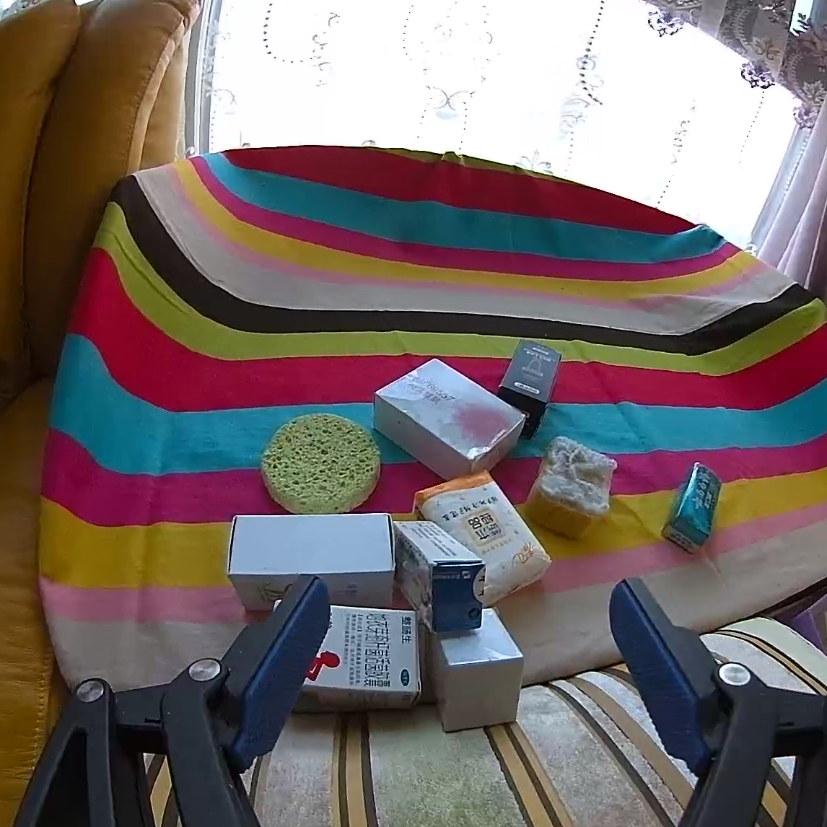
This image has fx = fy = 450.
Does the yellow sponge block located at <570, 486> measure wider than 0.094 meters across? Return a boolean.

false

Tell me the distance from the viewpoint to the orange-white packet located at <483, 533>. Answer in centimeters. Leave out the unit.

24.5

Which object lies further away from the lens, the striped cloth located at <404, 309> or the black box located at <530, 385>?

striped cloth

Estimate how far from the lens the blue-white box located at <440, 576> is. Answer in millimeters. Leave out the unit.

176

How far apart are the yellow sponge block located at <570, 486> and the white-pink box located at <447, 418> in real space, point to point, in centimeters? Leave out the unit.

9.2

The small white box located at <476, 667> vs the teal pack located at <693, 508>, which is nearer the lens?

small white box

